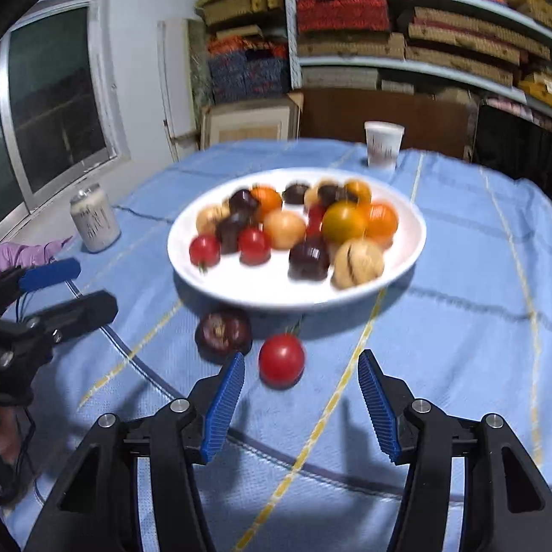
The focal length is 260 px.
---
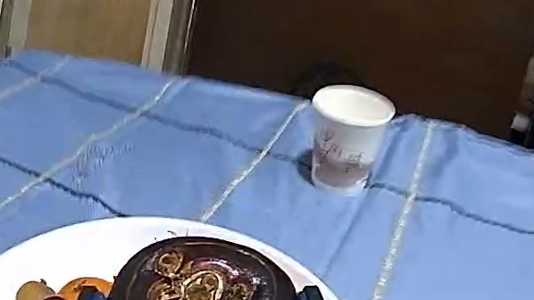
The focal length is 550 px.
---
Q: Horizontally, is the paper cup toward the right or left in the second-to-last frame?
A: right
